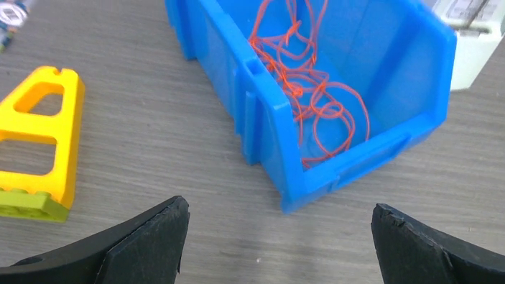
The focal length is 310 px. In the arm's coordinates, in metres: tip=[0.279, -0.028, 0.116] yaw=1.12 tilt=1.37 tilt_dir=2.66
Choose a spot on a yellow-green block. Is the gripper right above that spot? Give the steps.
Yellow-green block: pixel (16, 204)
Going straight down, the gripper lands at: (263, 261)
Offset right in the image: about -0.169 m
Offset up in the image: about 0.025 m
Image right, in the arm's axes = (cos(yaw), sin(yaw)) = (cos(1.12), sin(1.12)) = (0.436, 0.900)
Image up, in the arm's axes = (-sin(yaw), cos(yaw)) = (-0.900, 0.436)
Move = offset right * image right + offset up * image up = -0.169 * (0.436, 0.900) + 0.025 * (-0.900, 0.436) = (-0.096, -0.141) m
New position = tip + move = (0.279, -0.028) + (-0.096, -0.141) = (0.183, -0.169) m
Length of the move = sqrt((-0.096)^2 + (-0.141)^2) = 0.171 m
Lined up (within 0.02 m)? 0.171 >= 0.02, so no
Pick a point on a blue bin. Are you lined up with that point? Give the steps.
Blue bin: pixel (386, 43)
Going straight down, the gripper lands at: (263, 261)
Offset right in the image: about 0.093 m
Offset up in the image: about 0.164 m
Image right, in the arm's axes = (cos(yaw), sin(yaw)) = (cos(1.12), sin(1.12)) = (0.436, 0.900)
Image up, in the arm's axes = (-sin(yaw), cos(yaw)) = (-0.900, 0.436)
Move = offset right * image right + offset up * image up = 0.093 * (0.436, 0.900) + 0.164 * (-0.900, 0.436) = (-0.107, 0.155) m
New position = tip + move = (0.279, -0.028) + (-0.107, 0.155) = (0.172, 0.127) m
Length of the move = sqrt((-0.107)^2 + 0.155^2) = 0.188 m
Lined up (within 0.02 m)? 0.188 >= 0.02, so no
